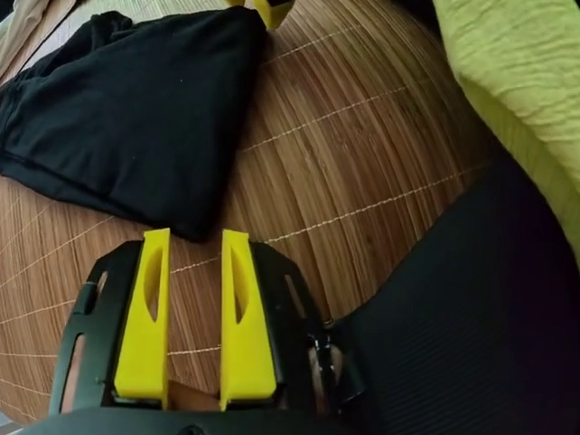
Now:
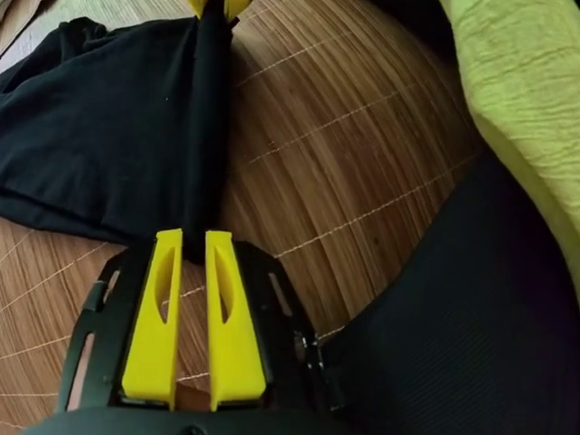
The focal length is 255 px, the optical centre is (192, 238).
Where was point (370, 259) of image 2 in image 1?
[360, 257]
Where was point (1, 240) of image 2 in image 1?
[26, 208]
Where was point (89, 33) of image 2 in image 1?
[117, 26]
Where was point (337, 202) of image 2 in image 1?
[328, 194]
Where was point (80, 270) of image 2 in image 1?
[88, 241]
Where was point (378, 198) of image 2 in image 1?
[374, 194]
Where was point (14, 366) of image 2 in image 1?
[23, 327]
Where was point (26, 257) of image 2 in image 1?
[45, 225]
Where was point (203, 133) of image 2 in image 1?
[203, 119]
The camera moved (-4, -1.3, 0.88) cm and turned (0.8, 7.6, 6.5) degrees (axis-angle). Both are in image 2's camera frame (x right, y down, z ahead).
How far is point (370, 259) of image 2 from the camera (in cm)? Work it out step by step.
Same point in image 1: (360, 257)
Lens distortion: too large to triangulate
Estimated depth ≈ 18.0 cm
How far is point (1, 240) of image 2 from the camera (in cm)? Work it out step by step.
Same point in image 1: (26, 208)
Lens distortion: too large to triangulate
Estimated depth ≈ 35.3 cm
